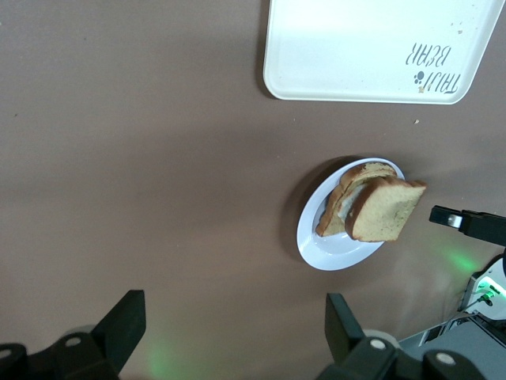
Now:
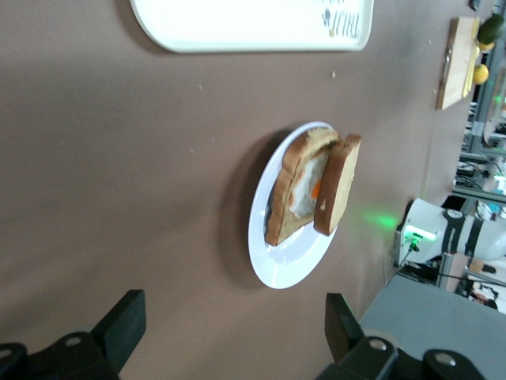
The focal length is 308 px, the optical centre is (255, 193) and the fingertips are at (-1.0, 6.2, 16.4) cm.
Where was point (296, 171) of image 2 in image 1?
[347, 189]
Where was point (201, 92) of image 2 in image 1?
[293, 123]
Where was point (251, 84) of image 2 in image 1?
[332, 122]
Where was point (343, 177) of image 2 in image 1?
[377, 202]
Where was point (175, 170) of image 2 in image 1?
[264, 166]
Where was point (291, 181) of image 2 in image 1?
[342, 195]
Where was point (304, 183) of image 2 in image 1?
[352, 199]
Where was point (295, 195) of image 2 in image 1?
[343, 205]
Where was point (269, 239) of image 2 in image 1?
[318, 230]
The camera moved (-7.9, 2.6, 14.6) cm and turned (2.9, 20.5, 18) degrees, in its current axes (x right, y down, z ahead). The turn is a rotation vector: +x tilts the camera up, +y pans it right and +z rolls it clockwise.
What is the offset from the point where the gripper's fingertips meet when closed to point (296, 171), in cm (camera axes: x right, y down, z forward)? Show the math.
Same point in image 1: (347, 189)
Lens distortion: small
Corrected for the turn = (347, 189) rotated by (-2.9, -20.5, -18) degrees = (233, 194)
Shift in x = 233 - 296 = -63 px
Pixels from centre = 233 - 255 = -22 px
Depth = (focal length * move right - pixels from centre * move ahead) / shift = (308 * (-7.9) - (-22) * 14.6) / (-63) = (-2433.2 - (-321.2)) / (-63) = -2112 / (-63) = 33.5 cm
Right of the camera = (x - centre x) * depth / focal length = (296 - 255) * 33.5 / 308 = 4.5 cm
Down from the camera = (y - centre y) * depth / focal length = (171 - 193) * 33.5 / 308 = -2.4 cm
Offset = (right, down, depth) - fingertips = (4.5, -2.4, 33.5) - (-1.0, 6.2, 16.4) = (5.5, -8.6, 17.1) cm
Between the fingers? no
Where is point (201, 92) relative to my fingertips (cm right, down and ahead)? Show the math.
Same point in image 1: (293, 123)
Lens distortion: small
Corrected for the turn = (293, 123) rotated by (-2.9, -20.5, -18) degrees = (161, 146)
Shift in y = 146 - 92 = 54 px
Pixels from centre = 146 - 193 = -47 px
Depth = (focal length * move down - pixels from centre * move ahead) / shift = (308 * 2.6 - (-47) * 14.6) / 54 = (800.8 - (-686.2)) / 54 = 1487 / 54 = 27.5 cm
Right of the camera = (x - centre x) * depth / focal length = (201 - 255) * 27.5 / 308 = -4.8 cm
Down from the camera = (y - centre y) * depth / focal length = (92 - 193) * 27.5 / 308 = -9.0 cm
Offset = (right, down, depth) - fingertips = (-4.8, -9.0, 27.5) - (-1.0, 6.2, 16.4) = (-3.8, -15.2, 11.1) cm
Between the fingers? no
